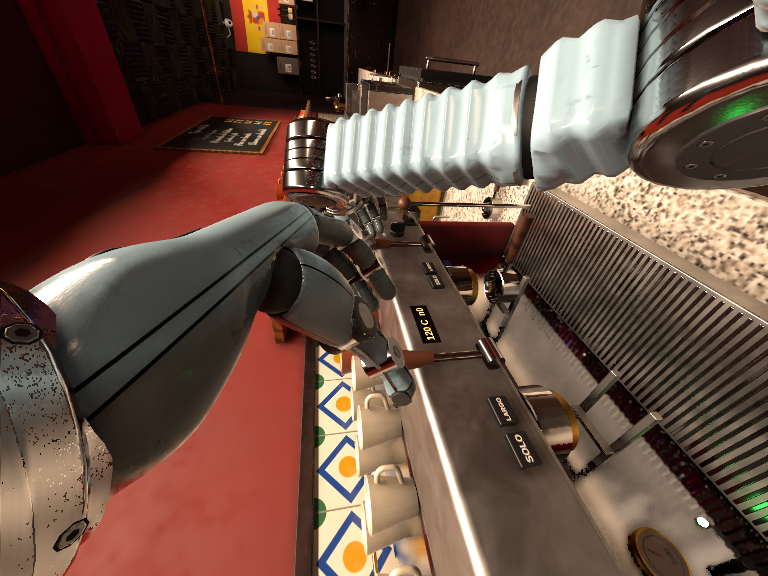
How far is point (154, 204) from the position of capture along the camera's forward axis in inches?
61.80

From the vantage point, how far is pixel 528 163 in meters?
0.18

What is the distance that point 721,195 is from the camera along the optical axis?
0.42 meters

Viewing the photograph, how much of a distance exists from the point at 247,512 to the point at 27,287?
44.32 inches

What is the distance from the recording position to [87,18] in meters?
2.02

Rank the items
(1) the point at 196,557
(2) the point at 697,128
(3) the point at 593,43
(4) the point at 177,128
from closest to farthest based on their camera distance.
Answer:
(2) the point at 697,128
(3) the point at 593,43
(1) the point at 196,557
(4) the point at 177,128

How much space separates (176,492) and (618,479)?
77.0 centimetres

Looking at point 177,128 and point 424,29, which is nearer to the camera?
point 177,128

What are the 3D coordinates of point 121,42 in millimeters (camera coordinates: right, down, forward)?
(-2307, -2158, 2569)

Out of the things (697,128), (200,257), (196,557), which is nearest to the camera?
(200,257)

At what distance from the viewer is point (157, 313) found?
0.06m

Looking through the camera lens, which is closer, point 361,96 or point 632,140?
point 632,140

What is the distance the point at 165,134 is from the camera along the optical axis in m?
2.71

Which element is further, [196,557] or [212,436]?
[212,436]

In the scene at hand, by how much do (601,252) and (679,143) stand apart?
0.51m

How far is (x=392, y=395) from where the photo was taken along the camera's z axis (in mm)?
162

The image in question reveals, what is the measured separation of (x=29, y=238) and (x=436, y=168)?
71.87 inches

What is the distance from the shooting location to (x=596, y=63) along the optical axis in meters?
0.14

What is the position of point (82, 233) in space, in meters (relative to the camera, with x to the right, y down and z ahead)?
(-1.325, -0.240, 1.285)

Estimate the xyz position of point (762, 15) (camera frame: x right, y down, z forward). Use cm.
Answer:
(11.4, -8.2, 8.8)

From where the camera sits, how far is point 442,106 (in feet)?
0.65

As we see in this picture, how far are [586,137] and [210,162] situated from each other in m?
2.64

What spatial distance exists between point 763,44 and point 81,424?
7.75 inches
